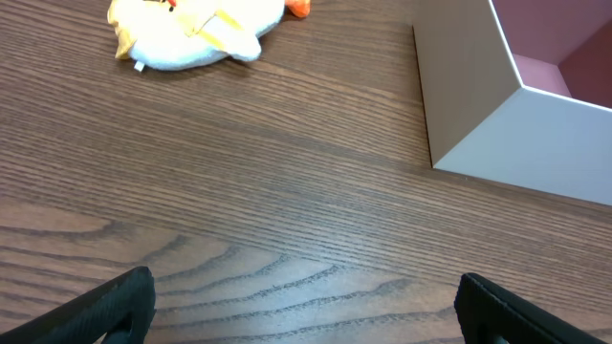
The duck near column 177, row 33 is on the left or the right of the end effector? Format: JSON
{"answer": "left"}
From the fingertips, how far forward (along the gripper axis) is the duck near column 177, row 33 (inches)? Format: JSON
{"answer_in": 6.4}
